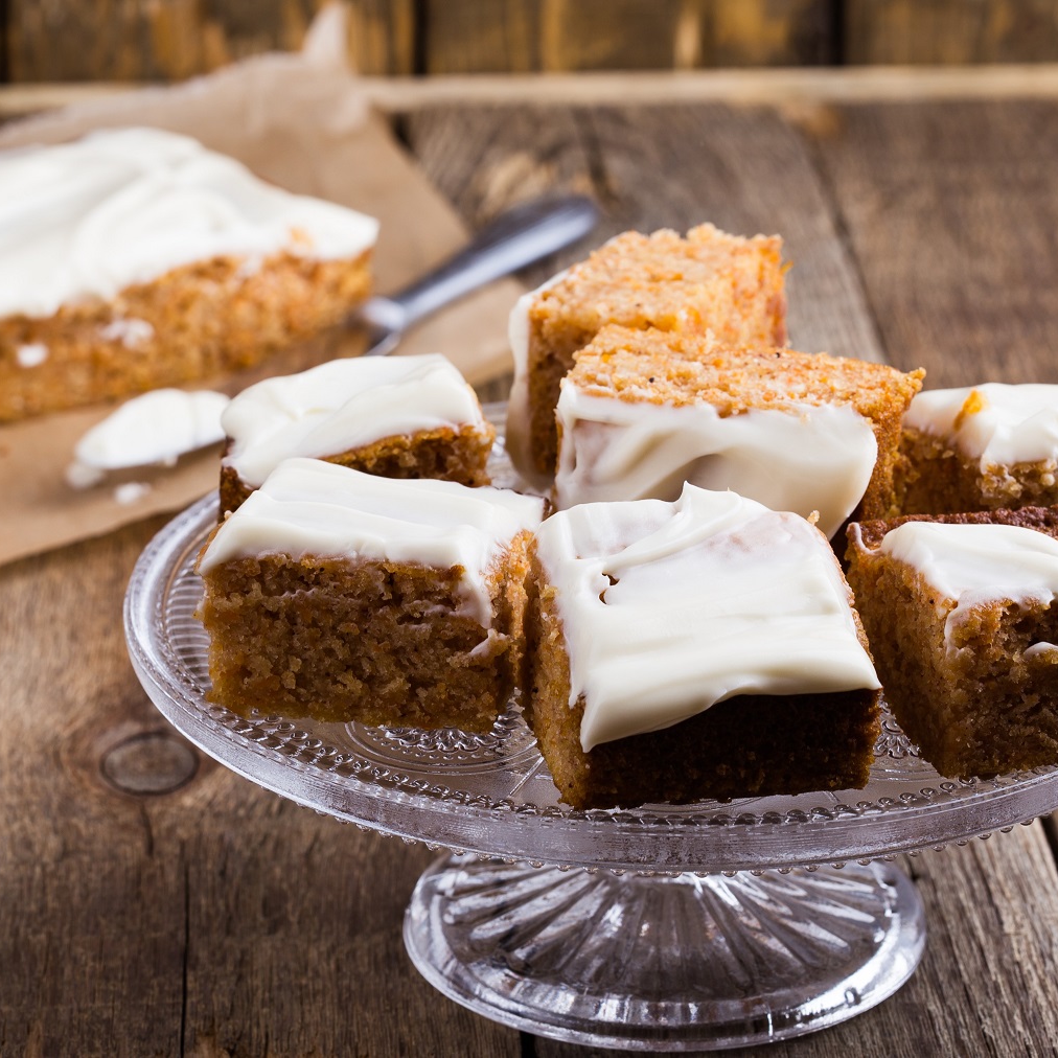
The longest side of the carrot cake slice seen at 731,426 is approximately 3.1 inches.
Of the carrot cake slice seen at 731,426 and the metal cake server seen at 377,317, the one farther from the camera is the metal cake server.
